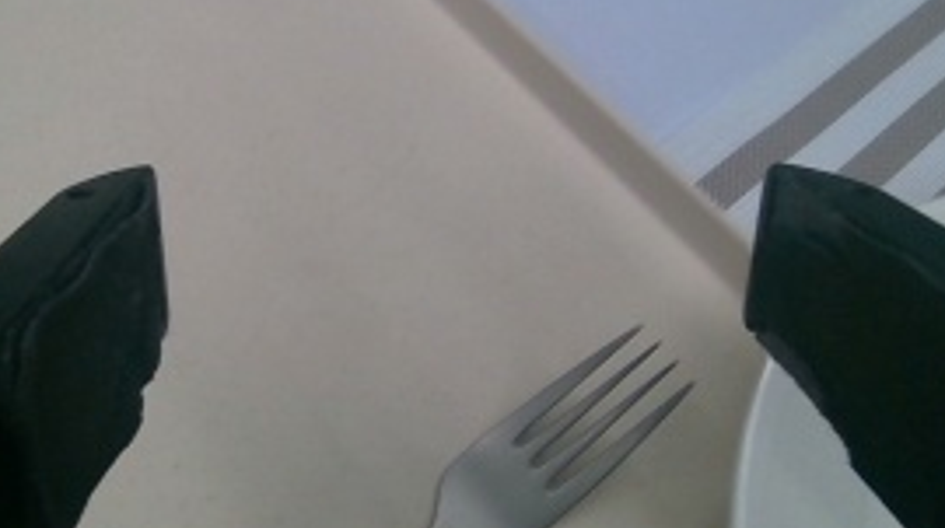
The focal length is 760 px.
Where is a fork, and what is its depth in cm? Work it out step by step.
Position in the image: (526, 473)
Opposite edges: (494, 431), (561, 511)
Span in the image = sqrt((561 - 494)^2 + (511 - 431)^2) = 104 px
Real span: about 2.3 cm
Distance from the camera = focal length * real span / span in the image = 760 * 2.3 / 104 = 16.8 cm
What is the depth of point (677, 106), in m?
0.238
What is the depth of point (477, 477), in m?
0.177
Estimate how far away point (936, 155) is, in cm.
23.1
